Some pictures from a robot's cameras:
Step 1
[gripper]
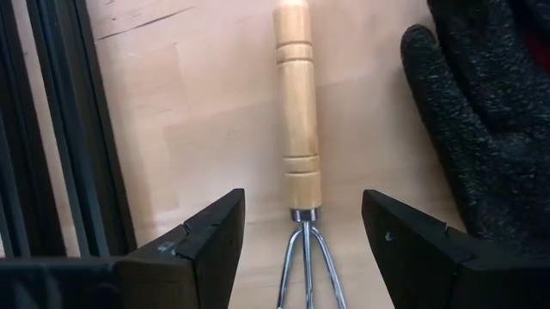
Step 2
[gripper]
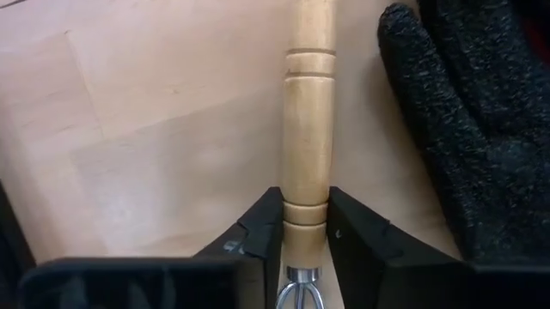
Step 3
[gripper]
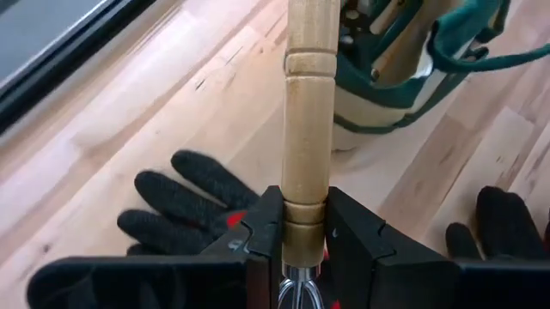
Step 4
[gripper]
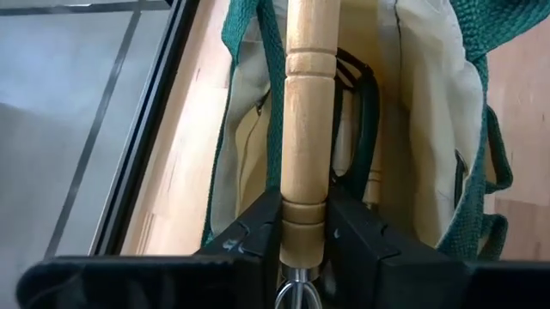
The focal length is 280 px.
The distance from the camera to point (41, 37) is 2077 mm.
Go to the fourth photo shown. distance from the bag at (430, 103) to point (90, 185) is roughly 1788 mm
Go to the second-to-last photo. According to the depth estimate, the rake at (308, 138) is 94 mm from the camera.
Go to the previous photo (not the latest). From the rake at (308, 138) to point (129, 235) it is 210 mm.
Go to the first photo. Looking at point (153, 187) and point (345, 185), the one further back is point (153, 187).
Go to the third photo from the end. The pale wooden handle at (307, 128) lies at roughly 89 mm from the camera.
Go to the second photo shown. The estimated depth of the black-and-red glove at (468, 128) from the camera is 86 mm.
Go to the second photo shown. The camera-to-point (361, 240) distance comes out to 66 mm.
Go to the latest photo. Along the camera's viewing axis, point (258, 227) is 72 mm out.
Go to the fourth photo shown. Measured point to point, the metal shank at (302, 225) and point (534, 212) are 197 mm apart.
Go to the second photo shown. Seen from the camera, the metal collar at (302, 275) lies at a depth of 96 mm.
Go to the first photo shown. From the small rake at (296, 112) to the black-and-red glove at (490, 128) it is 80 mm.
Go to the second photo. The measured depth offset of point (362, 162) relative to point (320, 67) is 20 mm.
